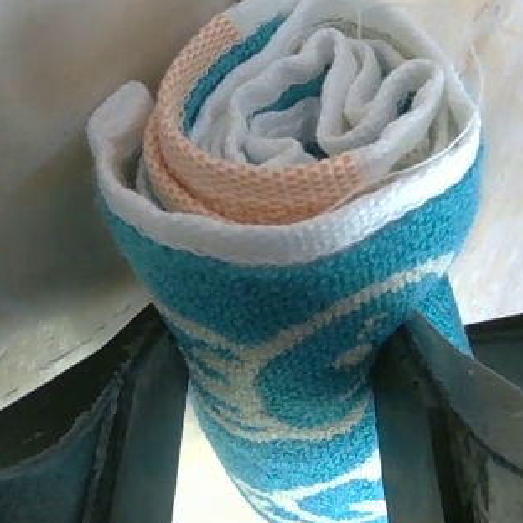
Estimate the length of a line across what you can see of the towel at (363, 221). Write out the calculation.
Physical span ≈ 5.3 cm
Opposite edges: (161, 314), (477, 169)
Span in pixels = √((477 - 161)² + (314 - 169)²) = 348 px
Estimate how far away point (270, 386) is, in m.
0.119
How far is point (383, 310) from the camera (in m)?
0.111
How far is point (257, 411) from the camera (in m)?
0.125
